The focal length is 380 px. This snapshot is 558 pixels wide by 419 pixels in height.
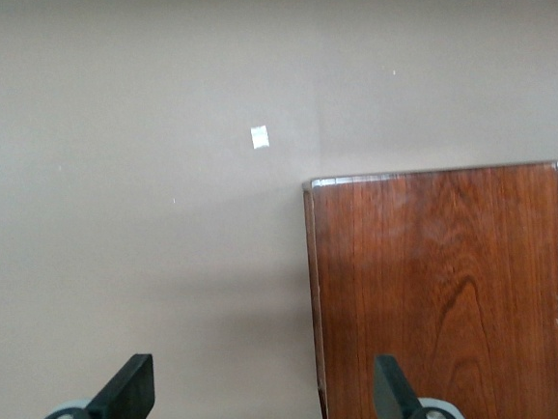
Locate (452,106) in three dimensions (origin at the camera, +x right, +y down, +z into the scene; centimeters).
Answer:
(27.0, -16.0, 57.8)

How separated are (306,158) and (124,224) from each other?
305 millimetres

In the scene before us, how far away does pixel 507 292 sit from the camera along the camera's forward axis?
381 millimetres

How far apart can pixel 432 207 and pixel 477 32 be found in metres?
0.364

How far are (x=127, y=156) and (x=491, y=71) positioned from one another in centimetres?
57.9

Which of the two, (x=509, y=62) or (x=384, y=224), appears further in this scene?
(x=509, y=62)

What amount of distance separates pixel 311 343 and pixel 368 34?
492mm

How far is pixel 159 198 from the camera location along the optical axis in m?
0.590

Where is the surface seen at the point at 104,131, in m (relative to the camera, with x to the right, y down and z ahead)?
(-0.269, -0.120, 0.585)

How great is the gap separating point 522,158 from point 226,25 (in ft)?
1.659

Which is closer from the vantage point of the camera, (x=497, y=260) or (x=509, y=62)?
(x=497, y=260)

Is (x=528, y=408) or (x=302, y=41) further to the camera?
(x=302, y=41)

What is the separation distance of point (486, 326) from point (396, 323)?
0.096m

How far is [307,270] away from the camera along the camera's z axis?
0.594 m

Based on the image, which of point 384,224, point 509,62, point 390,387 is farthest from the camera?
point 509,62

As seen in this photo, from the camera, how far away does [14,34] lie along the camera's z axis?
57.9 centimetres

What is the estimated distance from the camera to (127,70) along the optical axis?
22.84 inches

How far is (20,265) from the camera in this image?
0.598 metres

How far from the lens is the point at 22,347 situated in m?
0.605

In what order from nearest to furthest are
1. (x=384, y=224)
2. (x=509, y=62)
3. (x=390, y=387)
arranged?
(x=390, y=387) → (x=384, y=224) → (x=509, y=62)

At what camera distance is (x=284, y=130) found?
0.583m

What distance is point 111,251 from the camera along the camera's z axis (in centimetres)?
59.5

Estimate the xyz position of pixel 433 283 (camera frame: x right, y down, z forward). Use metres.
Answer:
(0.161, 0.077, 0.381)
